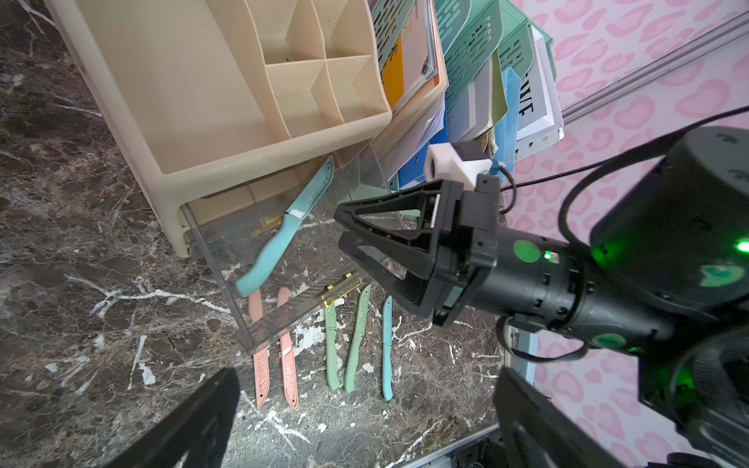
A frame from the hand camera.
- End effector frame, image vertical: up or down toward the beige organizer seen at (182, 101)?
- In the picture, up.
- Along the approach direction, how far must the gripper still advance to reach the teal knife seen at (284, 239)?
- 16.5 cm in the pointing direction.
- Depth estimate for the beige organizer seen at (182, 101), please.
- I'd estimate 18.3 cm.
- Where's the teal knife seen at (284, 239) relative to the claw, left or right?
- Confirmed: left.
